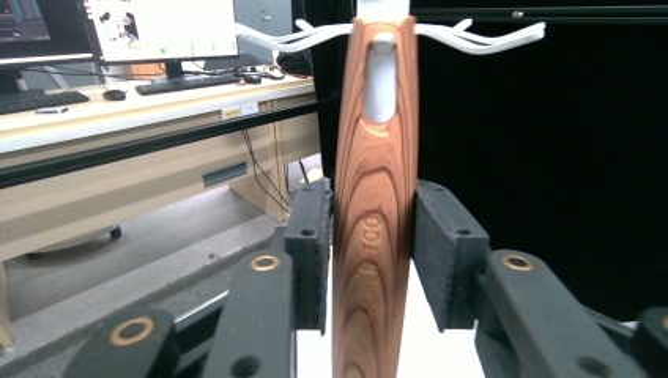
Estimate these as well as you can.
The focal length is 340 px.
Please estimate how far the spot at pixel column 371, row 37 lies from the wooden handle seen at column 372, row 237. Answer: That's roughly 56 mm.
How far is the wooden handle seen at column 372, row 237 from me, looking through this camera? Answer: Close to 99 mm.
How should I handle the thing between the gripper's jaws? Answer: Hold it firmly by its wood-grained body and avoid bending the thin white prongs.
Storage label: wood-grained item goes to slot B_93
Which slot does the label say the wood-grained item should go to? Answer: The label says it should go to slot B_93.
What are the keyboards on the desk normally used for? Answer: Typing on a computer
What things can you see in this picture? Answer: A wood-grained handle with white prongs at its top sits between dark gripper jaws, with a desk holding monitors, keyboards and a mouse behind it.
